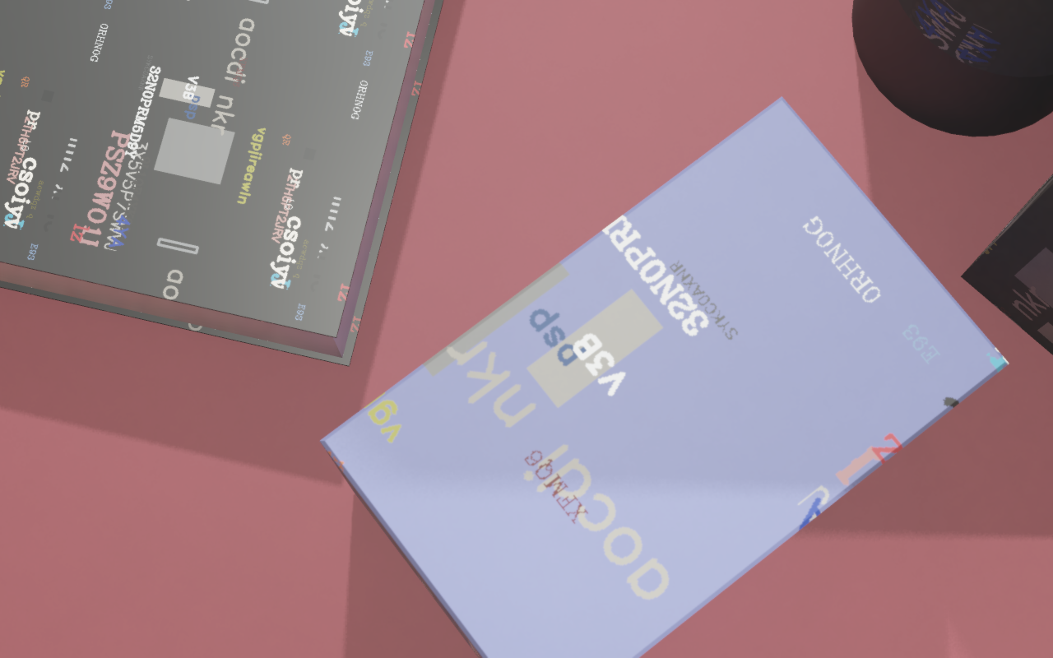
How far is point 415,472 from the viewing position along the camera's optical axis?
1.076 ft

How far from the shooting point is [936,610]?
39.6 centimetres

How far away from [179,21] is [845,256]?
163mm

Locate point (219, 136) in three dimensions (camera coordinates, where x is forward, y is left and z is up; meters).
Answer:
(0.388, 0.069, 0.044)

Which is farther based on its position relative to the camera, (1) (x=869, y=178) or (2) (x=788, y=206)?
(1) (x=869, y=178)

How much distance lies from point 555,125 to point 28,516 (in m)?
0.157

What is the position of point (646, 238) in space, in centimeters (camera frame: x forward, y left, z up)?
(33.9, -2.4, 1.8)

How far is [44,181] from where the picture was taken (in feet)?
1.263

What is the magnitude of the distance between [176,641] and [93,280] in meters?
0.085

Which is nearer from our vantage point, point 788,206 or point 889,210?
point 788,206

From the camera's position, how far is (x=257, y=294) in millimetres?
379

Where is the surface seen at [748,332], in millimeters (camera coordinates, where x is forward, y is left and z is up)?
(335, -43, -1)

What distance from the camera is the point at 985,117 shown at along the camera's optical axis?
40.9 cm

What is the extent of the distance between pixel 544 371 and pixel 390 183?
10.2cm

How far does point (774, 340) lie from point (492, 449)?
0.059m

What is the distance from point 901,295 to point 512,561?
3.64 inches

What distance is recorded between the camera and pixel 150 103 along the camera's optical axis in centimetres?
38.9

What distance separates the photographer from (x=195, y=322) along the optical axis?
407 millimetres

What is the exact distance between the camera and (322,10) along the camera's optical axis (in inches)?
15.54

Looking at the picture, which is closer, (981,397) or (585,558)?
(585,558)

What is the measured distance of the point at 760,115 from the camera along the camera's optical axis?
345mm
